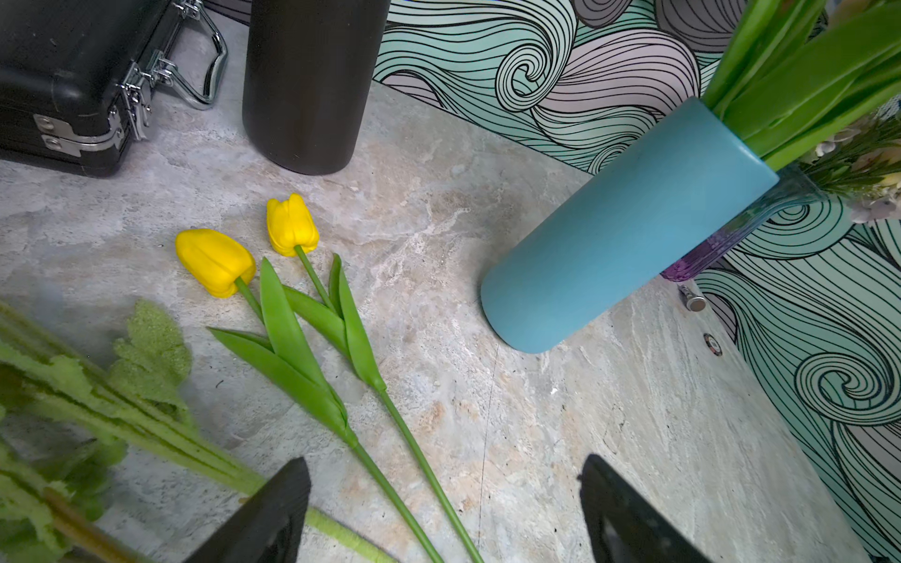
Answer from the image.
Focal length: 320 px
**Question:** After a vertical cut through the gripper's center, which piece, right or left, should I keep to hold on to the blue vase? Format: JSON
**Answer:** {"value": "right"}

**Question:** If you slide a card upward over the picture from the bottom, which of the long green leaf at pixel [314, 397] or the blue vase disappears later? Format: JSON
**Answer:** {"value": "the blue vase"}

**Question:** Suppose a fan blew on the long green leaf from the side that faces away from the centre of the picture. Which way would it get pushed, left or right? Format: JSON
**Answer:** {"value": "right"}

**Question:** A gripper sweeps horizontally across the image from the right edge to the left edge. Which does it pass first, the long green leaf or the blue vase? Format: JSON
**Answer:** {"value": "the blue vase"}

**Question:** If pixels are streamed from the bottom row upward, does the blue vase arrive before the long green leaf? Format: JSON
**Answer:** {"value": "no"}

